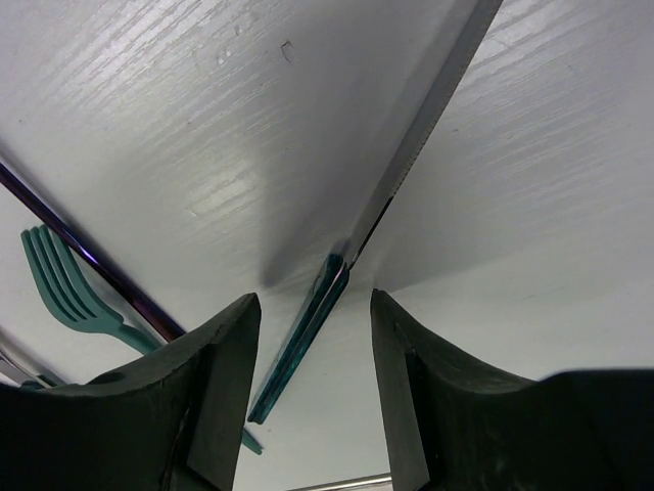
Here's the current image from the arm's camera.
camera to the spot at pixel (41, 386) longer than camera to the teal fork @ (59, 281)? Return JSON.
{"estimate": true}
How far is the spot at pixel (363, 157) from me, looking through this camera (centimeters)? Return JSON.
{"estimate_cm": 11.8}
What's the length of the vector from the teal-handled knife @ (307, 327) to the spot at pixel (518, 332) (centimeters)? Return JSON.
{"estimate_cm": 8.7}
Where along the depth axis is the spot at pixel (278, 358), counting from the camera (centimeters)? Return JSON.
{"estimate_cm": 18.4}
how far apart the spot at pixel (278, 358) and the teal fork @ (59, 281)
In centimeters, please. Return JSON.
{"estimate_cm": 9.3}
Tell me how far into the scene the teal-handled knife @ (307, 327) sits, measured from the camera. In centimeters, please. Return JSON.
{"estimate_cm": 16.6}
